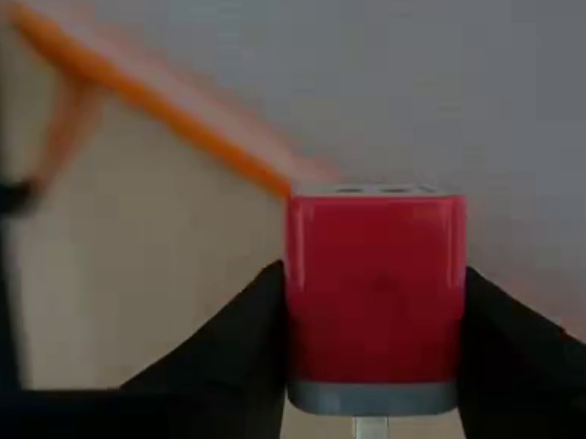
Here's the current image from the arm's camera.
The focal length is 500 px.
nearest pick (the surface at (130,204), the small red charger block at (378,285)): the small red charger block at (378,285)
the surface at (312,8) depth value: 167 millimeters
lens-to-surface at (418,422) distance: 158 millimeters
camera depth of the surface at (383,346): 87 millimeters
